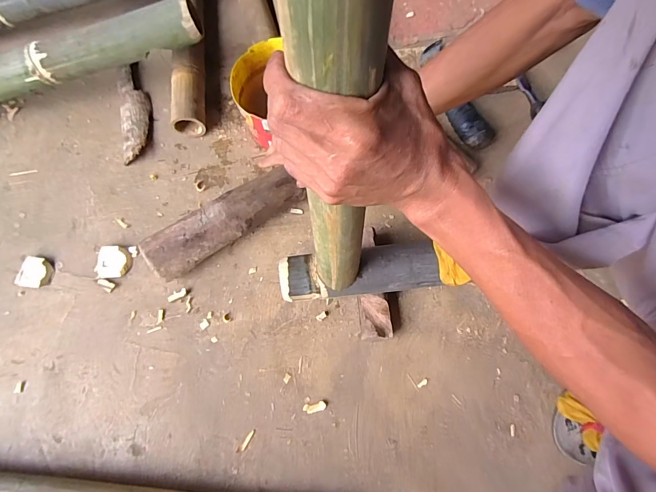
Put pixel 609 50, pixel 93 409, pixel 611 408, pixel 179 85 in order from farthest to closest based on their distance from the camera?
1. pixel 179 85
2. pixel 93 409
3. pixel 611 408
4. pixel 609 50

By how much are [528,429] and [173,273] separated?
1.793 feet

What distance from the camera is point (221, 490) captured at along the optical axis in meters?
0.486

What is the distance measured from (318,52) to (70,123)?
2.267ft

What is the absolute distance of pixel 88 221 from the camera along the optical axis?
608mm

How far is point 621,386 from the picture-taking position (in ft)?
0.707

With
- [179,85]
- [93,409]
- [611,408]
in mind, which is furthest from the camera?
[179,85]

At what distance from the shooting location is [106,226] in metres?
0.605

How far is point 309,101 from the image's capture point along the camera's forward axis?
0.186 m

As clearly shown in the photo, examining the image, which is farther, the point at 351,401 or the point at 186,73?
the point at 186,73

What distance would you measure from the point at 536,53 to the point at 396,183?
0.765 feet

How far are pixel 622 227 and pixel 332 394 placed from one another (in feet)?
1.307

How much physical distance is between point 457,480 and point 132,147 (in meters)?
0.712

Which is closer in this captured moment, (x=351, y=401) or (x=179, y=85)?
(x=351, y=401)

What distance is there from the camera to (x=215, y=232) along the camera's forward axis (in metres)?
0.544

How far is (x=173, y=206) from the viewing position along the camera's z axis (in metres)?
0.618

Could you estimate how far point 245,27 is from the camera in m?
0.683

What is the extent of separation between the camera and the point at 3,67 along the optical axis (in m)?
0.575

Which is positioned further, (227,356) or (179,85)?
(179,85)

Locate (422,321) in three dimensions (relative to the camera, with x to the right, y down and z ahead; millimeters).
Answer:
(144, 115, 562)

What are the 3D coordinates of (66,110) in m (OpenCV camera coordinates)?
(-0.478, -0.249, 0.676)

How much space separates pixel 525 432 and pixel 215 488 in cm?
42.7

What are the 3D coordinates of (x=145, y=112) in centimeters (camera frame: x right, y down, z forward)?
(-32.7, -23.9, 66.2)
